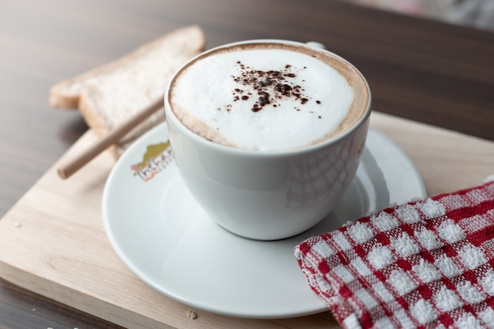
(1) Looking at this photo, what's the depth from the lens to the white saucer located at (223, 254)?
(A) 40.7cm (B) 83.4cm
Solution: (A) 40.7cm
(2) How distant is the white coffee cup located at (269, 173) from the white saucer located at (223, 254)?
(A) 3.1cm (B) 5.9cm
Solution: (B) 5.9cm
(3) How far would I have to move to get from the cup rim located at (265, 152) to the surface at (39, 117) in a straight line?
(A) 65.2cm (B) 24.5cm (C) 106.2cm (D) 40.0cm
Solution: (B) 24.5cm
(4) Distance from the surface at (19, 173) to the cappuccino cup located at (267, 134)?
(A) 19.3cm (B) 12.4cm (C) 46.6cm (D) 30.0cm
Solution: (A) 19.3cm
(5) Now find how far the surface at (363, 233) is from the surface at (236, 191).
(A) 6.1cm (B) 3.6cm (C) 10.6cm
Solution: (A) 6.1cm
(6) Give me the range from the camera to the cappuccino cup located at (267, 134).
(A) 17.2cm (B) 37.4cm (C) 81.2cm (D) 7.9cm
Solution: (B) 37.4cm
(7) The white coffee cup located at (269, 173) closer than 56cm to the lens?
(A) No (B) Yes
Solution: (B) Yes
